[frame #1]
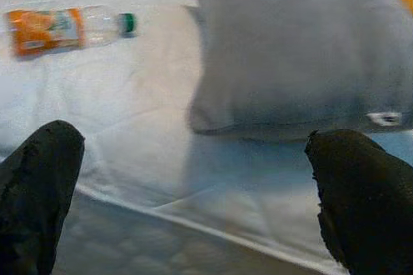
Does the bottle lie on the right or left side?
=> left
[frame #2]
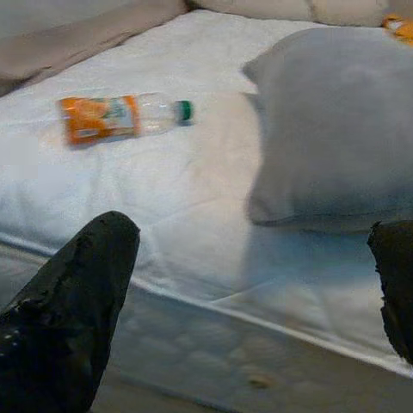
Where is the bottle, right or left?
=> left
